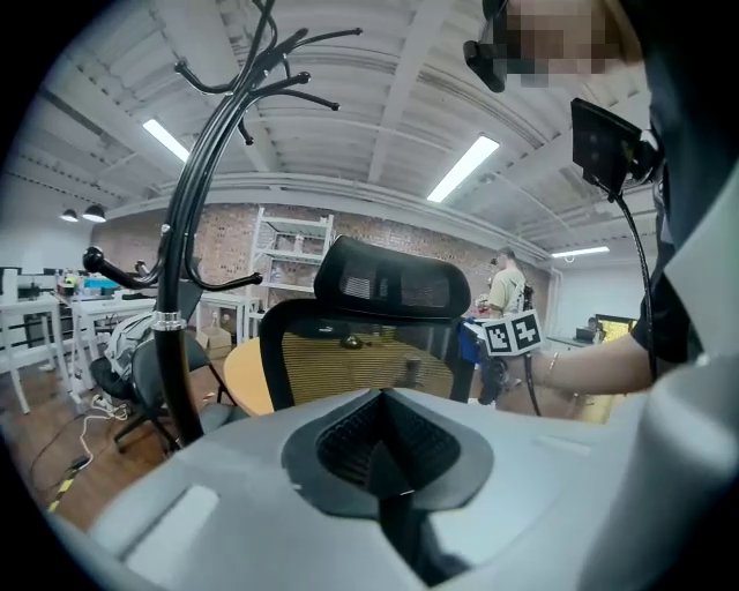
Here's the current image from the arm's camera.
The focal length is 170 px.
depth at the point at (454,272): 0.405 m
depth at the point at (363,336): 0.330 m
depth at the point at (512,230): 2.913 m
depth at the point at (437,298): 0.393 m
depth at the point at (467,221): 2.654 m
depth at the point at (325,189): 2.325 m
